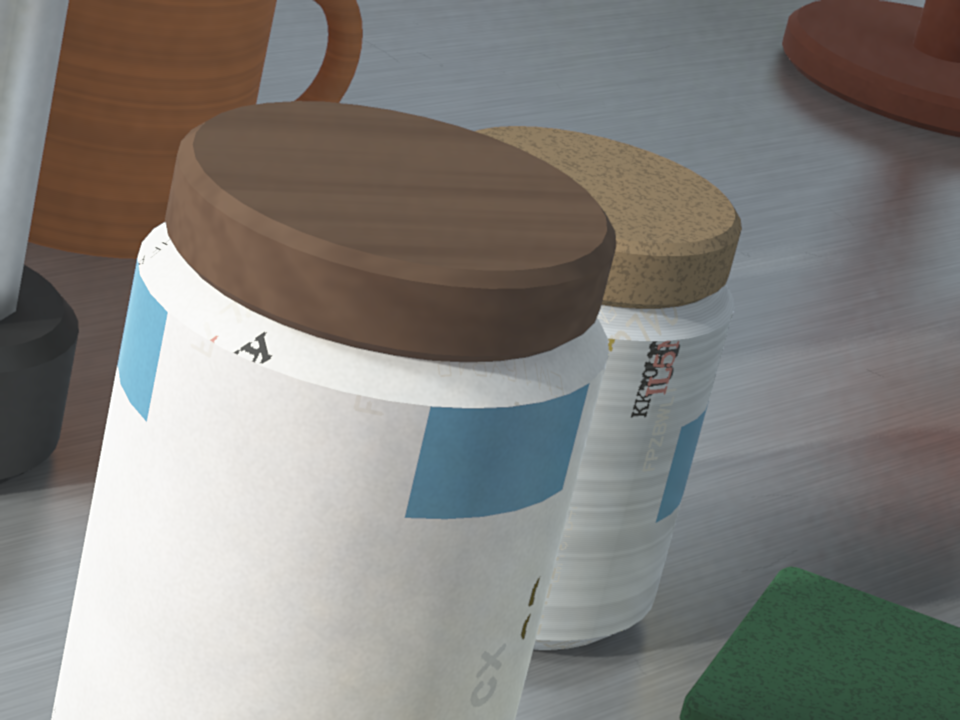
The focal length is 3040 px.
Where along the depth axis is point [29, 88], counting from the camera? A rough figure will do.
646 mm

Camera distance of the jar near [340, 426]? A rough figure will do.
445 mm

What depth would a depth sensor at the camera report for point [585, 579]? A rough figure will do.
649 mm

